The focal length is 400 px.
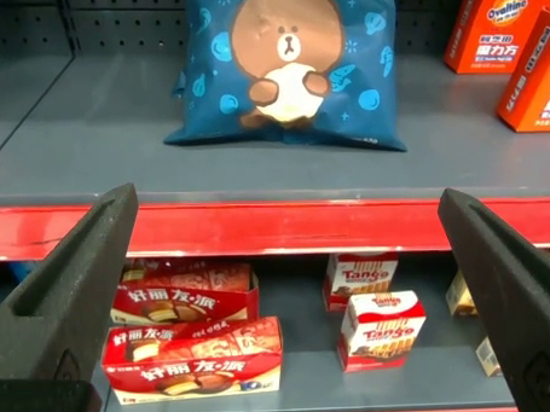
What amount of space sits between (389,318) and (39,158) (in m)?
0.468

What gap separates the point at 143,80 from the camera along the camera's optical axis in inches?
17.46

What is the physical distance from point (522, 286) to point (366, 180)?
238mm

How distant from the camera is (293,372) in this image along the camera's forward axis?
0.620m

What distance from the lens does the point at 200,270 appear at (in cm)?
62.0

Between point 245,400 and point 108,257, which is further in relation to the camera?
point 245,400

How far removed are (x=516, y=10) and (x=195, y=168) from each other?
413 mm

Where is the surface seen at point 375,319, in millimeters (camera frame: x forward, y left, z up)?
(548, -139, -158)

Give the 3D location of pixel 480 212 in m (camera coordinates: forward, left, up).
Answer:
(0.110, -0.057, -0.002)

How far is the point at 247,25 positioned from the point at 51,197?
193mm

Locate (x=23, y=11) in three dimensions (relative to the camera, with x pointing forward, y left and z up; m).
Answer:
(0.455, 0.299, 0.232)

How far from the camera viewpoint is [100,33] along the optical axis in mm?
481

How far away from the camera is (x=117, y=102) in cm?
40.2

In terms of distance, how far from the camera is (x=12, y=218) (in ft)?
0.906

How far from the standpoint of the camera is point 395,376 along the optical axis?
0.626 m

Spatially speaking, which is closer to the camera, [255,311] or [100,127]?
[100,127]

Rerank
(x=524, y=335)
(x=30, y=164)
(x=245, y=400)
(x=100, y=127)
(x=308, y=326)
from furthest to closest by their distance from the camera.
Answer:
1. (x=308, y=326)
2. (x=245, y=400)
3. (x=100, y=127)
4. (x=30, y=164)
5. (x=524, y=335)

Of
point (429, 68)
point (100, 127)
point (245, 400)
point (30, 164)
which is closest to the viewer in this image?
point (30, 164)

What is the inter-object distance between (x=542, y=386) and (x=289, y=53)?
0.270m

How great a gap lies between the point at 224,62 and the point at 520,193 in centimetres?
25.4

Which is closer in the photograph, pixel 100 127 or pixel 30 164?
pixel 30 164

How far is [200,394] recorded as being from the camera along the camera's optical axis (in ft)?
1.891

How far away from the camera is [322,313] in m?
0.695
